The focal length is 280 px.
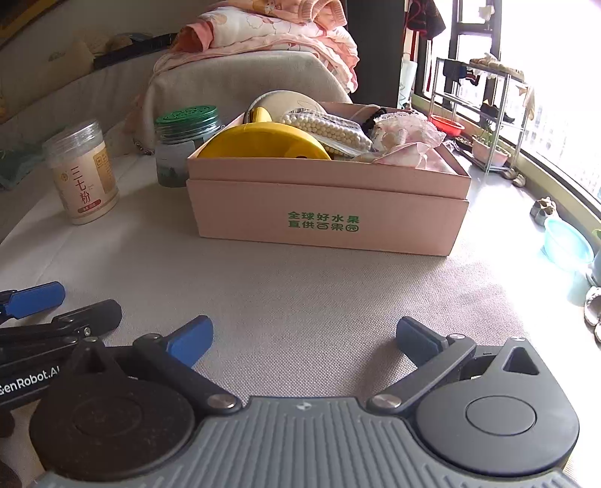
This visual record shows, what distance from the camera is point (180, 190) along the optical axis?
0.28 m

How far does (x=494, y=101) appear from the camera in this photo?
67.80 inches

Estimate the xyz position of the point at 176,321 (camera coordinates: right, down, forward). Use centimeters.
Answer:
(-7.8, 4.2, 15.5)

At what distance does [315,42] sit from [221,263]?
0.40 meters

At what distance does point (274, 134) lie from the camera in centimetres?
17.4

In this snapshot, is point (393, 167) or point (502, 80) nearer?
point (393, 167)

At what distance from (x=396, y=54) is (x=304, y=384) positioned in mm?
1034

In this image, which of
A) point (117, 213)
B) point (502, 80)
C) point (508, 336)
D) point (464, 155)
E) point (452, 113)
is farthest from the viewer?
point (452, 113)

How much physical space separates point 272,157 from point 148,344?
129 mm

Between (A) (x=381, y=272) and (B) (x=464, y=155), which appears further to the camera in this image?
(B) (x=464, y=155)

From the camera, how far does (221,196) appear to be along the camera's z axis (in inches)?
7.34

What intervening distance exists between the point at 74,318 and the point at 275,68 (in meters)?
0.36

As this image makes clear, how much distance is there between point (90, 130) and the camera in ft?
0.67

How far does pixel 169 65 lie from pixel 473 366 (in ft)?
1.56

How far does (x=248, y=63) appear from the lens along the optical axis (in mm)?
314

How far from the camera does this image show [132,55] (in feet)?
2.24

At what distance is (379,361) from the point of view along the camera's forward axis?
0.14 meters

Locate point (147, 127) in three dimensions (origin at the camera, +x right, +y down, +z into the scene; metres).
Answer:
(-0.237, -0.190, 0.346)

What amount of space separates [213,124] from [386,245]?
19.1 cm

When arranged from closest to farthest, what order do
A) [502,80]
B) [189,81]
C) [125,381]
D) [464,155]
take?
1. [125,381]
2. [189,81]
3. [502,80]
4. [464,155]

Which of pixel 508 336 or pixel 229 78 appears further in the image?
pixel 229 78

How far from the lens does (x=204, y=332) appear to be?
114 mm

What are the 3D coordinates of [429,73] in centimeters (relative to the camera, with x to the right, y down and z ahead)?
(141.7, -203.4, 245.7)
